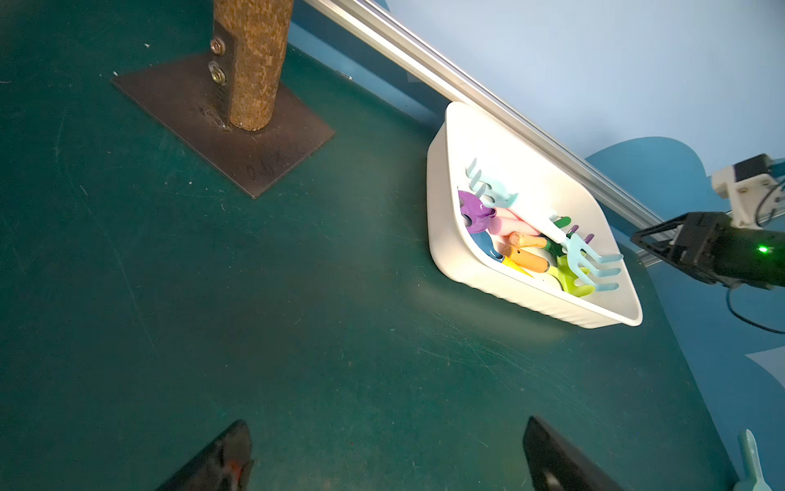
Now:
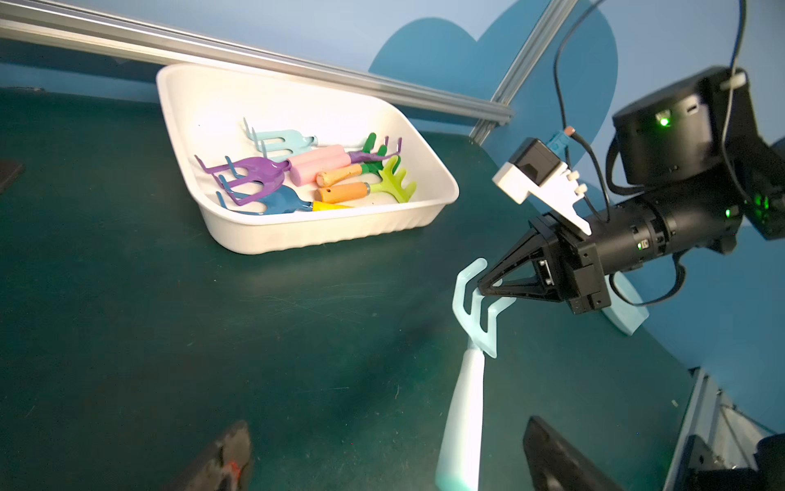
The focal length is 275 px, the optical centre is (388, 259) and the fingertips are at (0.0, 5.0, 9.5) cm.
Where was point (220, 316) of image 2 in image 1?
[414, 318]
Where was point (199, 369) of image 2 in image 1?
[393, 355]
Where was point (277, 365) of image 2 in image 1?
[442, 387]
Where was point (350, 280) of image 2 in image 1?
[510, 343]
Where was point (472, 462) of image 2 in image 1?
out of view
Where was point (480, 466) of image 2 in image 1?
out of view
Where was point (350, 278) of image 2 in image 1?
[511, 342]
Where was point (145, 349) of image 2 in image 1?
[366, 314]
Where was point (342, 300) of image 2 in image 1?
[500, 359]
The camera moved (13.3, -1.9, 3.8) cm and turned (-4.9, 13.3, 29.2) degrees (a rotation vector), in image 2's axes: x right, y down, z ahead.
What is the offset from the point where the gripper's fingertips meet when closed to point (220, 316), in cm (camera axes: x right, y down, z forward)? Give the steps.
Same point in image 1: (414, 318)
Lens distortion: small
Corrected for the turn = (414, 318) rotated by (4.9, -13.3, -29.2) degrees = (372, 290)
Disparity in x = 372 - 220 = 152 px
Pixels from centre = 372 - 388 = -16 px
Depth = (focal length × move right - pixels from centre × move ahead) / disparity = (275 × 13.3 - (-16) × 3.8) / 152 = (3657.5 - (-60.8)) / 152 = 3718.3 / 152 = 24.5 cm
Right of the camera ≈ -15.0 cm
Down from the camera ≈ 4.7 cm
Offset = (right, down, depth) - fingertips = (-15.0, 4.7, 24.5) - (0.0, 5.0, 9.5) = (-15.0, -0.3, 15.0) cm
Would the fingertips close on that exact spot? no
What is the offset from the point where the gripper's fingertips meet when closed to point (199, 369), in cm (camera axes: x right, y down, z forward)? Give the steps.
Same point in image 1: (393, 355)
Lens distortion: small
Corrected for the turn = (393, 355) rotated by (4.9, -13.3, -29.2) degrees = (372, 332)
Disparity in x = 372 - 199 = 173 px
Pixels from centre = 372 - 388 = -16 px
Depth = (focal length × move right - pixels from centre × move ahead) / disparity = (275 × 13.3 - (-16) × 3.8) / 173 = (3657.5 - (-60.8)) / 173 = 3718.3 / 173 = 21.5 cm
Right of the camera ≈ -14.8 cm
Down from the camera ≈ 8.0 cm
Offset = (right, down, depth) - fingertips = (-14.8, 8.0, 21.5) - (0.0, 5.0, 9.5) = (-14.8, 3.0, 12.0) cm
Would the fingertips close on that exact spot? no
